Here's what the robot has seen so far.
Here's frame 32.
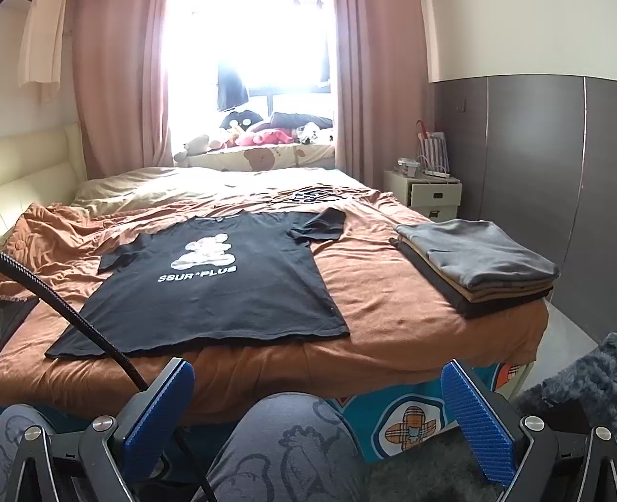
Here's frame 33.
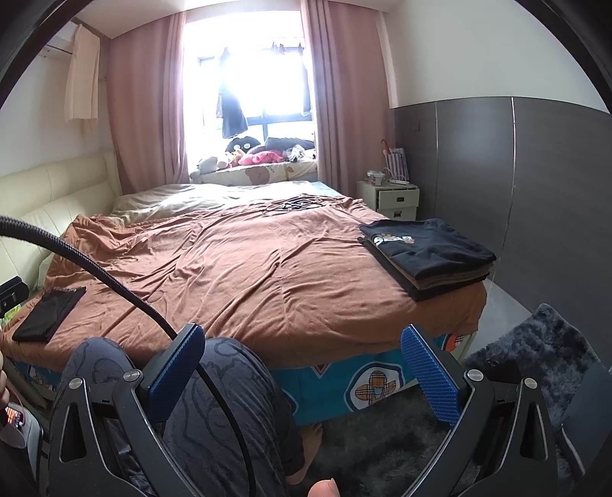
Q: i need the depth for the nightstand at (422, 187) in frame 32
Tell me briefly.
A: Somewhere near 168.8 cm.
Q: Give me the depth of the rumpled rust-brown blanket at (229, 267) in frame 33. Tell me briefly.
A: Estimated at 58.4 cm.
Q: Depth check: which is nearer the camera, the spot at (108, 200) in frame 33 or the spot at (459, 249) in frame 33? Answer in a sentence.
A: The nearer one is the spot at (459, 249) in frame 33.
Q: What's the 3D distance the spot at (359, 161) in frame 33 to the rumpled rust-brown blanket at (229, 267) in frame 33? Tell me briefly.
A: Straight line: 195.2 cm.
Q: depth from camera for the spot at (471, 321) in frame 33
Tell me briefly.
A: 45.9 cm.
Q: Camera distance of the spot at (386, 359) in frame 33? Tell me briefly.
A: Estimated at 43.5 cm.
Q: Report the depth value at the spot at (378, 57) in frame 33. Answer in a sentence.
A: I'd say 174.1 cm.
